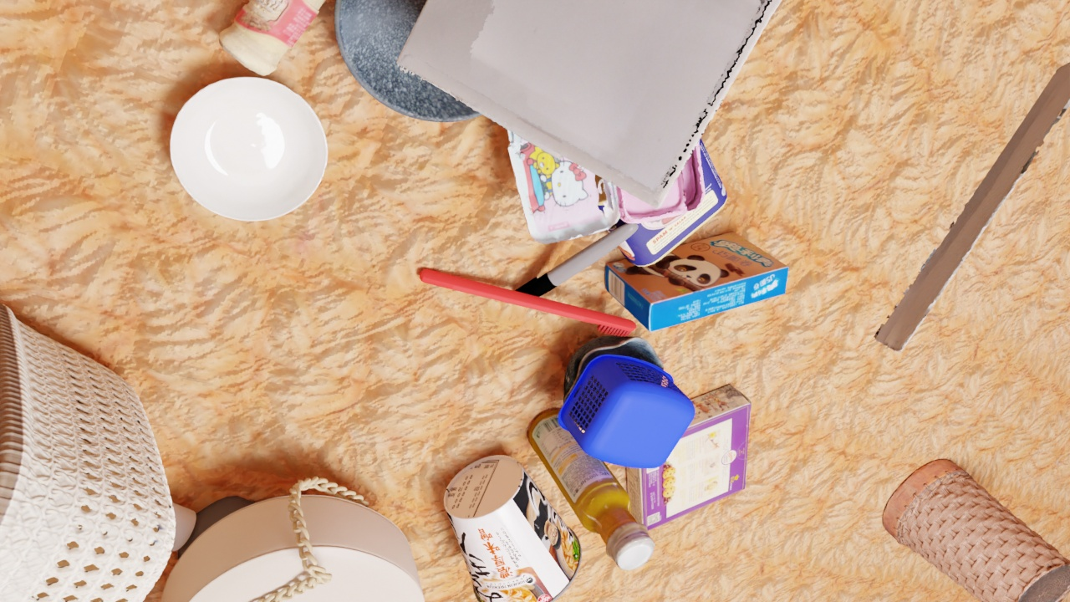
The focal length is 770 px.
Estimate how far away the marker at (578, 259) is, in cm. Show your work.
Opposite edges: (525, 293), (637, 226)
Physical span across the line of sight ≈ 11.6 cm
Apparent span = √((637 − 525)² + (293 − 226)²) = 131 px
Depth = focal length × physical span ÷ apparent span = 770 × 11.6 ÷ 131 = 68.2 cm
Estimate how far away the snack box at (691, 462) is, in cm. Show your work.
Opposite edges: (625, 484), (749, 429)
Physical span across the line of sight ≈ 15.8 cm
Apparent span = √((749 − 625)² + (484 − 429)²) = 136 px
Depth = focal length × physical span ÷ apparent span = 770 × 15.8 ÷ 136 = 89.5 cm
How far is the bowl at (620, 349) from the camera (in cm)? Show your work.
Opposite edges: (563, 390), (659, 358)
Physical span across the line of sight ≈ 10.3 cm
Apparent span = √((659 − 563)² + (390 − 358)²) = 101 px
Depth = focal length × physical span ÷ apparent span = 770 × 10.3 ÷ 101 = 78.5 cm
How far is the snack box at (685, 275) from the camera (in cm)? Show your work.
Opposite edges: (616, 300), (778, 260)
Physical span across the line of sight ≈ 16.1 cm
Apparent span = √((778 − 616)² + (300 − 260)²) = 167 px
Depth = focal length × physical span ÷ apparent span = 770 × 16.1 ÷ 167 = 74.2 cm
